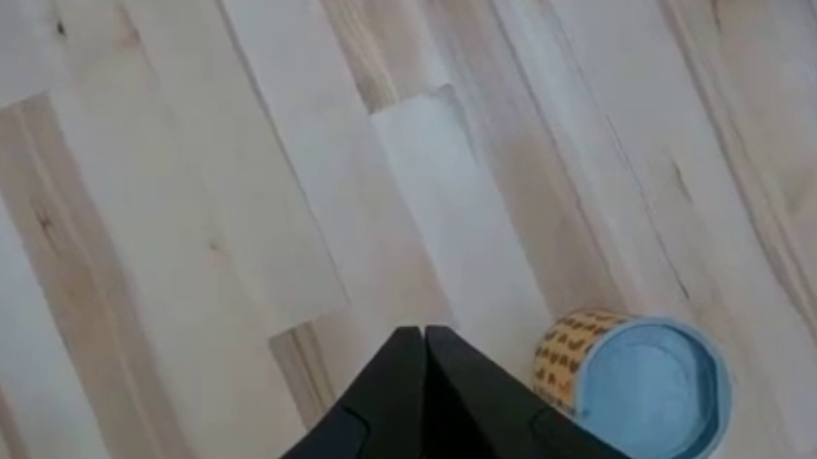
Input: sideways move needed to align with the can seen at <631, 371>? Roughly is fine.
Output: Right: 4 in
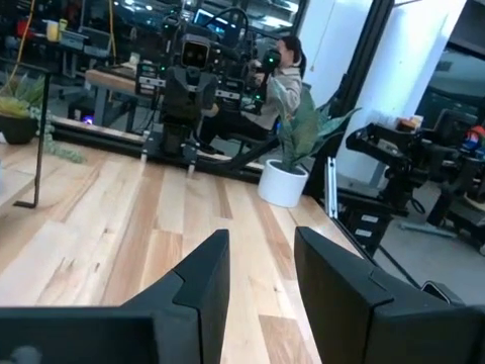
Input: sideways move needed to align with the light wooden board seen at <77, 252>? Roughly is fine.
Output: Left: 8 in
